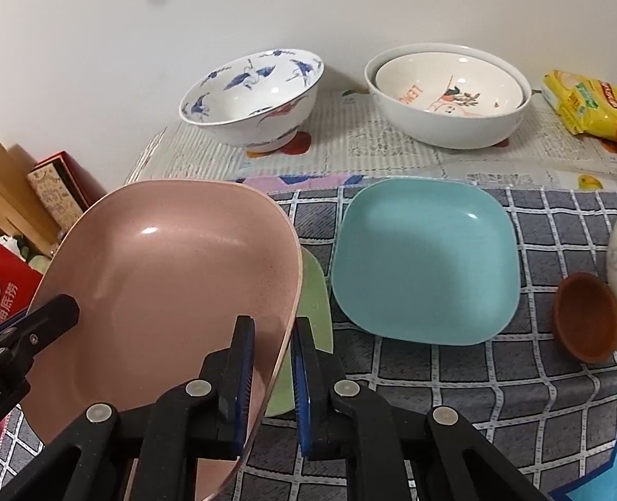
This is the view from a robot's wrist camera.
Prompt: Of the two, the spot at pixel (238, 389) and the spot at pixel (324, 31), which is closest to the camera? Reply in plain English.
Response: Comparing the spot at pixel (238, 389) and the spot at pixel (324, 31), the smaller distance from the camera belongs to the spot at pixel (238, 389).

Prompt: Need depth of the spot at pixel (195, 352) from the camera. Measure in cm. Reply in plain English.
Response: The picture puts the spot at pixel (195, 352) at a depth of 13.0 cm.

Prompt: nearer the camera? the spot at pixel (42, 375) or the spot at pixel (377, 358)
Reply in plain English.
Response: Between the spot at pixel (42, 375) and the spot at pixel (377, 358), the one more in the foreground is the spot at pixel (42, 375).

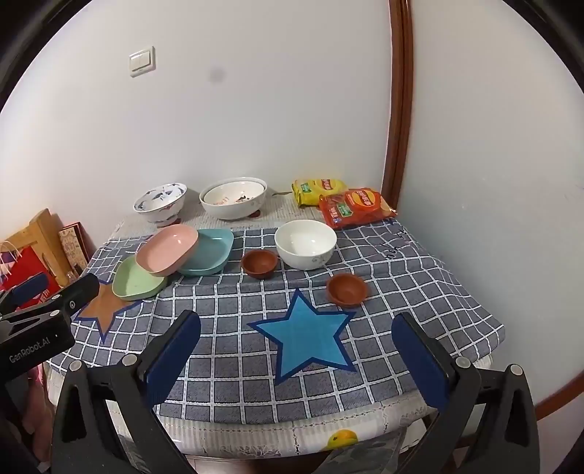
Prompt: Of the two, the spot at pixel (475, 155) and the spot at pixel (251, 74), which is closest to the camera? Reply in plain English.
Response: Comparing the spot at pixel (475, 155) and the spot at pixel (251, 74), the smaller distance from the camera belongs to the spot at pixel (475, 155).

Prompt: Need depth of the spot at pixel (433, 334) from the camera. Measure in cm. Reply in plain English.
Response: The picture puts the spot at pixel (433, 334) at a depth of 31.3 cm.

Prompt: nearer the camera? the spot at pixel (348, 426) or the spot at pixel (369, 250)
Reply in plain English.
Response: Between the spot at pixel (348, 426) and the spot at pixel (369, 250), the one more in the foreground is the spot at pixel (348, 426).

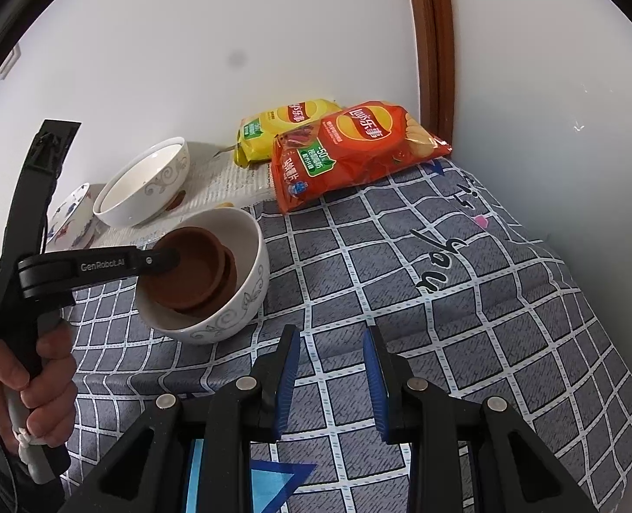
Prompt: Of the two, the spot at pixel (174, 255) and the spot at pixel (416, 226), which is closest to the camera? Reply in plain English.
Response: Comparing the spot at pixel (174, 255) and the spot at pixel (416, 226), the smaller distance from the camera belongs to the spot at pixel (174, 255).

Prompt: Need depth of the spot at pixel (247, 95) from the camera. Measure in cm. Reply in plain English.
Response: The picture puts the spot at pixel (247, 95) at a depth of 40.6 cm.

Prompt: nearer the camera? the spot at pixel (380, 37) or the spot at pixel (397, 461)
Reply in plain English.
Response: Between the spot at pixel (380, 37) and the spot at pixel (397, 461), the one more in the foreground is the spot at pixel (397, 461).

